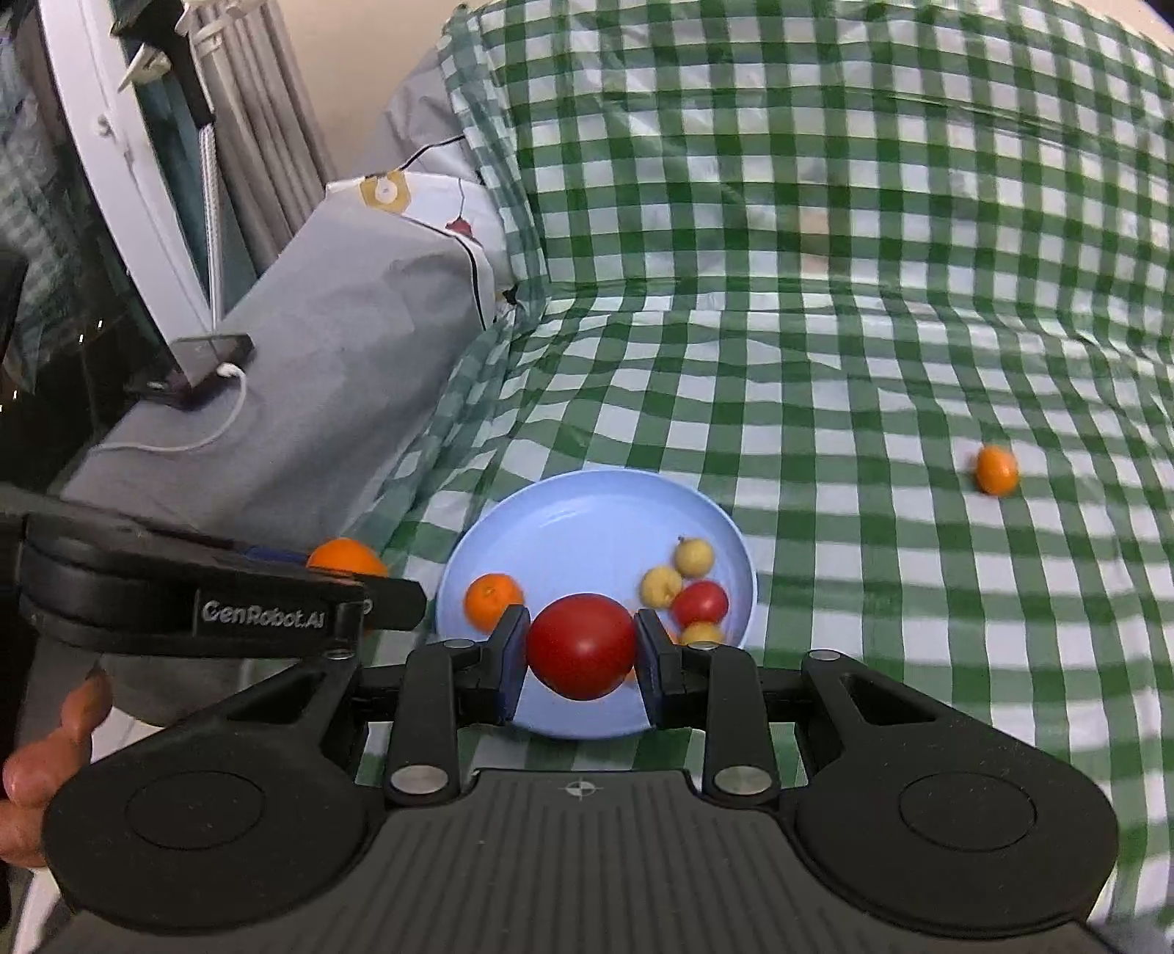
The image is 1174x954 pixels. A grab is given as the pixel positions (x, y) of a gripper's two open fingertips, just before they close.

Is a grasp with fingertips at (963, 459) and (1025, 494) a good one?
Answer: Yes

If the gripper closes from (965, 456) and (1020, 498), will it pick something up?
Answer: Yes

